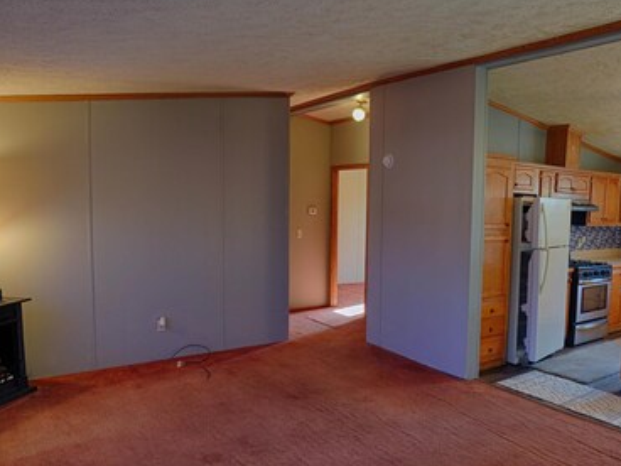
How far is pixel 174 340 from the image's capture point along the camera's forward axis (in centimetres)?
516

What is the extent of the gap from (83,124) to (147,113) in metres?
0.55

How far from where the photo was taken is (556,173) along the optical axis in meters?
5.38

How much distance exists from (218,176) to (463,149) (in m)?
2.45

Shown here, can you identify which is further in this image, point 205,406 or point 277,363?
point 277,363

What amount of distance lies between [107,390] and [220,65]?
2779mm

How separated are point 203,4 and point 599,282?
197 inches

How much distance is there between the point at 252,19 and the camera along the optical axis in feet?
9.75

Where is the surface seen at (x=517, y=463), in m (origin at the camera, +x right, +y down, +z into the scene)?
(1.24, 1.38, 2.82)

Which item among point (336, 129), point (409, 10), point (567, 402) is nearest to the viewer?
point (409, 10)

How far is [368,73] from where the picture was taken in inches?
179

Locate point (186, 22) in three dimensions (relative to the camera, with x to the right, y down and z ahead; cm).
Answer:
(-68, -118, 299)

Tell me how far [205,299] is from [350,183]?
504 centimetres

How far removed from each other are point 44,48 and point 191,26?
1.02 meters

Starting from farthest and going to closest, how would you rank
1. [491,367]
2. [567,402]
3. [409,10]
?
[491,367] → [567,402] → [409,10]

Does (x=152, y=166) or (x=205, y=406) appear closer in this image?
(x=205, y=406)

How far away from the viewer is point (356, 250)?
9768mm

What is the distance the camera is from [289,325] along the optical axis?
6162 millimetres

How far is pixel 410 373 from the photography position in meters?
4.44

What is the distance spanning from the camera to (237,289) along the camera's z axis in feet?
17.6

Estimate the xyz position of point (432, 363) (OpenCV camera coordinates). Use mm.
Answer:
(1150, 1219, 4525)

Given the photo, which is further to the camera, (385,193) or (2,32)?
(385,193)

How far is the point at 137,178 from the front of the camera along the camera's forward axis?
16.3 feet
